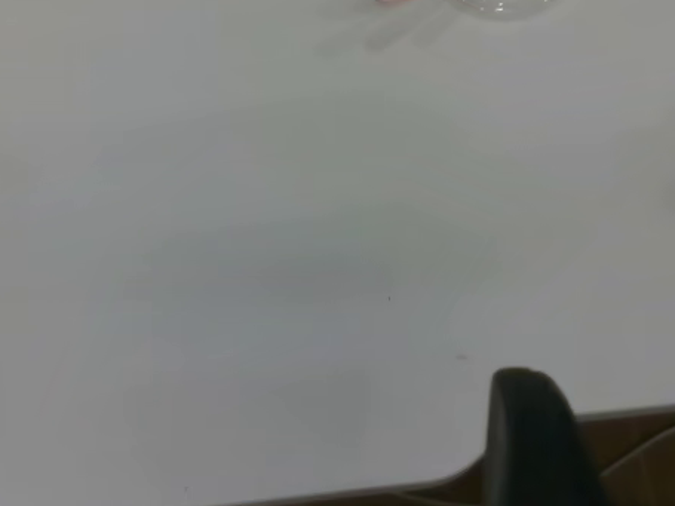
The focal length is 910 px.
Measured from the camera, the farther of the surface at (509, 460) and the surface at (396, 463) is the surface at (396, 463).
A string stretched from the surface at (583, 195) to the surface at (92, 391) would measure 288 millimetres.
The scene depth at the surface at (453, 373) is 476 millimetres.
The z-distance from the camera to the surface at (583, 195) is 515 millimetres.
The estimated depth of the surface at (290, 349) from the camera is 482 millimetres.
